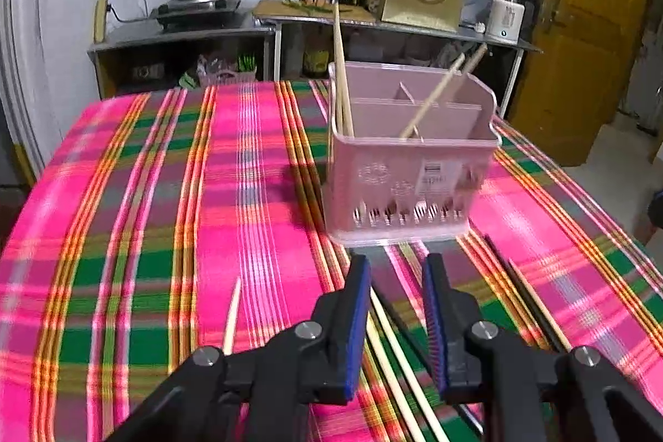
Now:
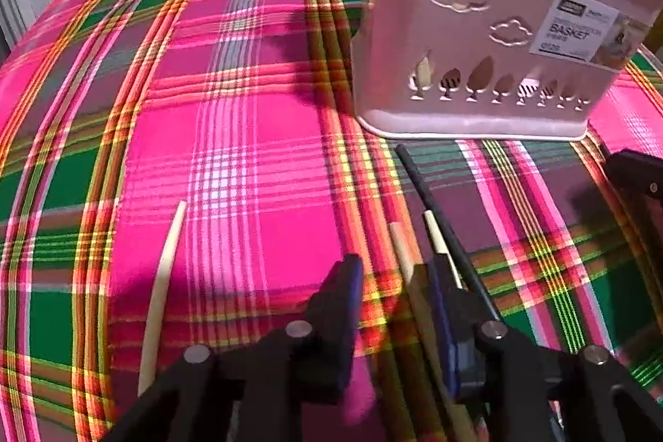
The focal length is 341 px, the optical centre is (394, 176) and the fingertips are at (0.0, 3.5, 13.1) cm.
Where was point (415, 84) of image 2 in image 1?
[358, 216]
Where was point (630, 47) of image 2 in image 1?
[479, 178]
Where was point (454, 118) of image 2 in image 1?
[380, 232]
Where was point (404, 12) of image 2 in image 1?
[347, 186]
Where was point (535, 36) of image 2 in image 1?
[415, 187]
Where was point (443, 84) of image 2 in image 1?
[372, 215]
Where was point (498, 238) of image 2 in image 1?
[410, 303]
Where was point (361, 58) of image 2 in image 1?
[327, 202]
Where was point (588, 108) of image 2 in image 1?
[465, 215]
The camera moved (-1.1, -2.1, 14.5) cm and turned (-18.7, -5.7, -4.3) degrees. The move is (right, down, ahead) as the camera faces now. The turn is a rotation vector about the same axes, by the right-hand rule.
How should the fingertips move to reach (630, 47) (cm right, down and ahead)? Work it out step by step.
Same point in image 1: (479, 178)
Lens distortion: too large to triangulate
Depth ≈ 13.4 cm
Right of the camera ≈ 12.1 cm
Down from the camera ≈ -6.6 cm
From the fingertips = (right, down, depth) − fingertips = (12.1, -6.6, 13.4) − (0.0, 3.5, 13.1) = (12.1, -10.1, 0.3) cm
If I closed now, would that point be between the fingertips? no
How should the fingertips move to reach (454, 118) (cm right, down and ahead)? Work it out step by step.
Same point in image 1: (380, 232)
Lens distortion: small
Without the rotation = (380, 232) rotated by (18.7, 5.7, 4.3) degrees = (414, 120)
Parallax in x = 414 − 454 = -40 px
Pixels from centre = 414 − 394 = 20 px
Depth = (focal length × move right − pixels from centre × move ahead) ÷ parallax = (341 × (-1.1) − 20 × 14.5) ÷ (-40) = (-375.1 − 290) ÷ (-40) = -665.1 ÷ (-40) = 16.6 cm
Right of the camera = (x − centre x) × depth ÷ focal length = (454 − 394) × 16.6 ÷ 341 = 2.9 cm
Down from the camera = (y − centre y) × depth ÷ focal length = (118 − 176) × 16.6 ÷ 341 = -2.8 cm
From the fingertips = (right, down, depth) − fingertips = (2.9, -2.8, 16.6) − (0.0, 3.5, 13.1) = (2.9, -6.3, 3.5) cm
If I closed now, would that point be between the fingertips? no
